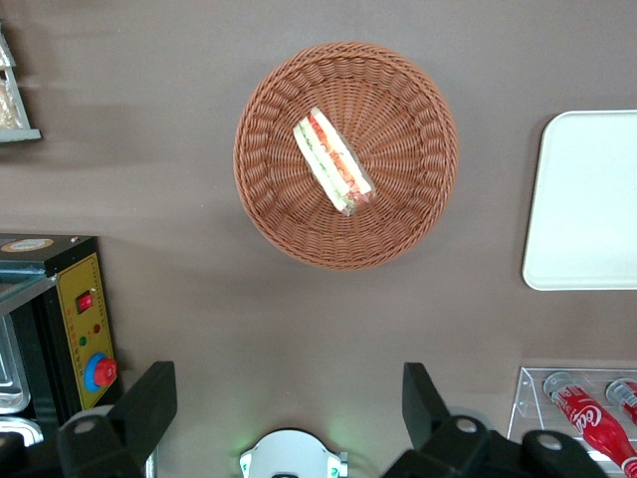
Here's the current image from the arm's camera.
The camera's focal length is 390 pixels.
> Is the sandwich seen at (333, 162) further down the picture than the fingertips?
No.
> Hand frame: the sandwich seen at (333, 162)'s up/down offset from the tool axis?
3.9 inches up.
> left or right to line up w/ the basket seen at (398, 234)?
Right.
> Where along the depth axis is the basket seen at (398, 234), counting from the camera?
21.7 inches.
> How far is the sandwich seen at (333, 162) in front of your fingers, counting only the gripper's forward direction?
12.6 inches.
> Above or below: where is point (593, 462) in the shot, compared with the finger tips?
Below.
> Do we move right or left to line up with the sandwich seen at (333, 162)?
Right.
